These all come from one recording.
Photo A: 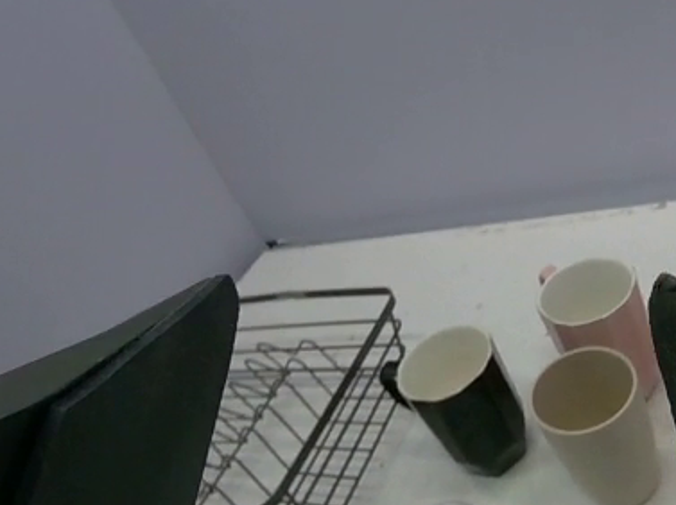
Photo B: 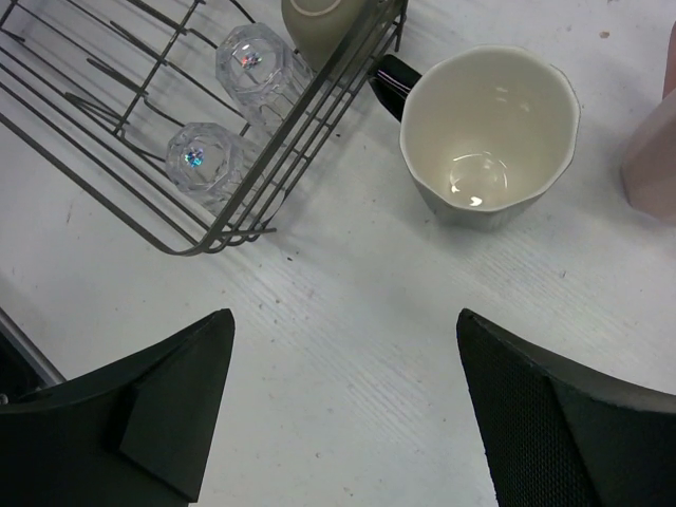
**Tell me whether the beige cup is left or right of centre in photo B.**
Right

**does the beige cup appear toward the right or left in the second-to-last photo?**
Right

